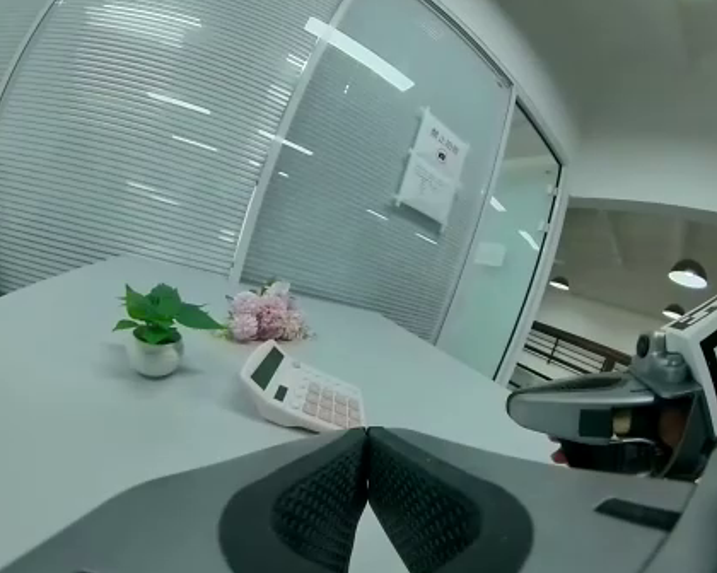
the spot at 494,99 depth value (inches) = 51.2
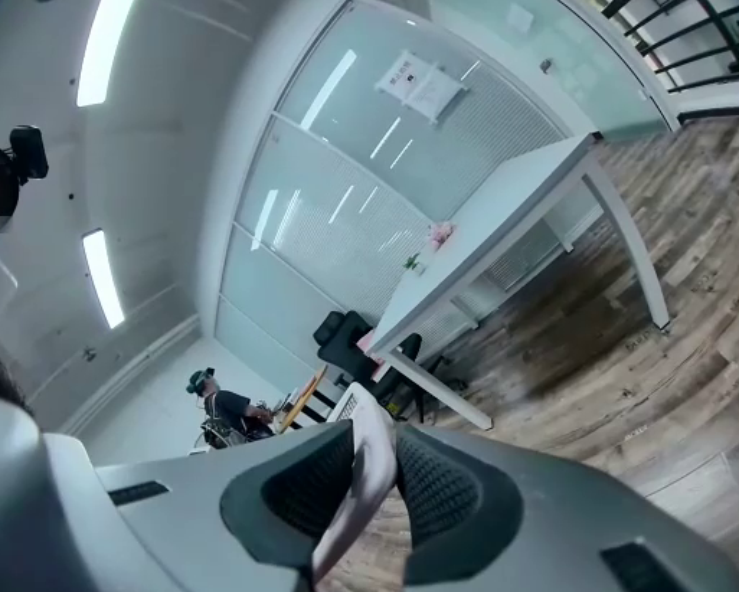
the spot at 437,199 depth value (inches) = 58.1
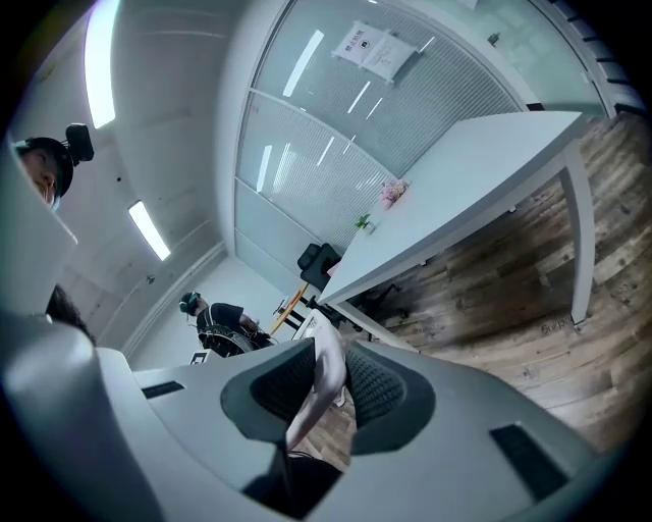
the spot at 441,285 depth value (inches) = 41.9
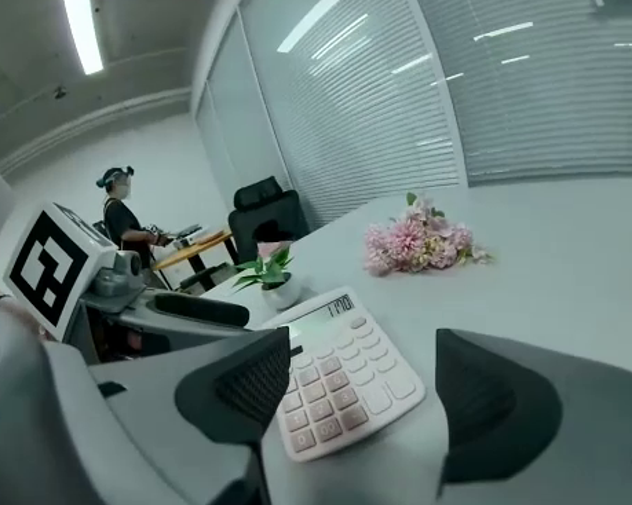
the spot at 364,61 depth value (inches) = 24.6
